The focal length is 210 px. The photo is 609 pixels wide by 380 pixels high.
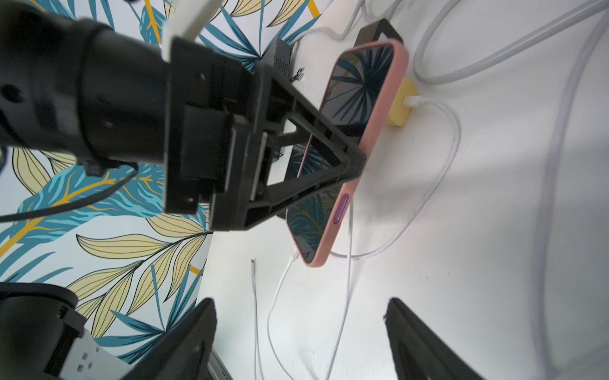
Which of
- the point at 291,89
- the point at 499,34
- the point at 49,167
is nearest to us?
the point at 291,89

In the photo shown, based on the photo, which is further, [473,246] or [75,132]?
[473,246]

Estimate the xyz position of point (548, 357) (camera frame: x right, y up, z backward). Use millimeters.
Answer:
(134, -86, -115)

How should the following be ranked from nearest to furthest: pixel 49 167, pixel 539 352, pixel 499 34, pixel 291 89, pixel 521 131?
pixel 291 89, pixel 539 352, pixel 521 131, pixel 499 34, pixel 49 167

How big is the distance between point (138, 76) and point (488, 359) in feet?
0.776

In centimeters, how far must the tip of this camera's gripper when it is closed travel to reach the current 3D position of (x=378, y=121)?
10.2

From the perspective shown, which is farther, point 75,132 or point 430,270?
point 430,270

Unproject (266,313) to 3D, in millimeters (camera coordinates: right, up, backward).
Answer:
(-51, -186, -337)

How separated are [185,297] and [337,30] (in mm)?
819

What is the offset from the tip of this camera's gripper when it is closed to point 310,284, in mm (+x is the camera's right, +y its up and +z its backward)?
(13, -68, -183)

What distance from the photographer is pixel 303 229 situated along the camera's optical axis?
0.533 feet

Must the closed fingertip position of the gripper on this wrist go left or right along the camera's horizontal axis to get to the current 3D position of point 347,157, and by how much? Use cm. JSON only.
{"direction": "right", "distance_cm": 2.6}

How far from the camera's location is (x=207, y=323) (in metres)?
0.088

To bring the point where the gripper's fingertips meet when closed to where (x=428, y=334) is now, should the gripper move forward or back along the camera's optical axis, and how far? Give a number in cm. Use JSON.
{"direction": "back", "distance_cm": 2.4}

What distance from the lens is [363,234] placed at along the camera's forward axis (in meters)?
0.232

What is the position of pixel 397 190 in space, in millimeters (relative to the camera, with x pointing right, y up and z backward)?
(98, -3, -213)

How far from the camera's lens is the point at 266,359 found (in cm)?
30.6

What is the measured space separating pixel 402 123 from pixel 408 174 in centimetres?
5.4

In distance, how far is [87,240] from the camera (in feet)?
1.925

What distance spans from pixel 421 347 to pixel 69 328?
34.6cm

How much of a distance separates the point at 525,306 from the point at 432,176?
9.9 centimetres

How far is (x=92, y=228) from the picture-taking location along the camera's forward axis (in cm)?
59.6

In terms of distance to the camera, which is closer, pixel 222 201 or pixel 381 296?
pixel 222 201

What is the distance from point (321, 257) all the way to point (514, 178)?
141 mm

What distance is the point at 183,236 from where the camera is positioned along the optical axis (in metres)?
0.729

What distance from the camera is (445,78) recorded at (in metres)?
0.205

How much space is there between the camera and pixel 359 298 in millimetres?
215
